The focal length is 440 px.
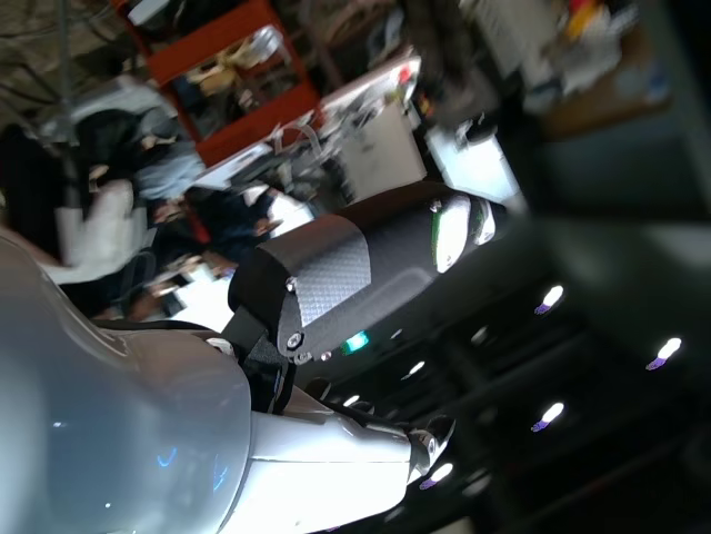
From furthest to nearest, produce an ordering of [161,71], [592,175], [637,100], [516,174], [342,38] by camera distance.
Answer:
[516,174] > [592,175] > [637,100] > [342,38] > [161,71]

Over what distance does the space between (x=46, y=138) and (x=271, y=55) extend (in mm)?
785

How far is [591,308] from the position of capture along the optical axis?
4.71 metres

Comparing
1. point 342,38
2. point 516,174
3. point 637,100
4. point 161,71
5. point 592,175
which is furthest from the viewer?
point 516,174

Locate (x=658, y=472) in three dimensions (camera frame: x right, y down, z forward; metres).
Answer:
(2.565, 1.736, 3.708)

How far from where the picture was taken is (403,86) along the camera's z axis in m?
1.87

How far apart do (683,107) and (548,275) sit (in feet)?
8.07

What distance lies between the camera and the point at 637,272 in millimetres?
4084

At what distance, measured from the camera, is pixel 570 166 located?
4426mm

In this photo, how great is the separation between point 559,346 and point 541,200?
163.4cm

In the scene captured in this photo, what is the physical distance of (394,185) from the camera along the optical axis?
1934mm

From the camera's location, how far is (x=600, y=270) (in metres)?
4.46

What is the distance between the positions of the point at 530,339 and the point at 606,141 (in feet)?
7.33

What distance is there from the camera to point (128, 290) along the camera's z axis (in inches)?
85.41

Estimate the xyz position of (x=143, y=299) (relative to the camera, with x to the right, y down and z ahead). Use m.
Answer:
(-1.111, 0.156, 2.246)

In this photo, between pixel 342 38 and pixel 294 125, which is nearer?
pixel 294 125

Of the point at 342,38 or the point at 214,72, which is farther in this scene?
the point at 342,38

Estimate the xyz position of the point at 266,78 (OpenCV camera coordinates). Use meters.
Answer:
(-0.342, -0.703, 1.600)

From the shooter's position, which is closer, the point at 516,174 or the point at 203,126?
the point at 203,126

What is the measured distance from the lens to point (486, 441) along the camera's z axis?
454.4 cm

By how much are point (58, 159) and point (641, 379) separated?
4935 millimetres

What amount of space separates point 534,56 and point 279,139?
122.14 inches

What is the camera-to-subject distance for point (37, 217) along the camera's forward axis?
4.421ft
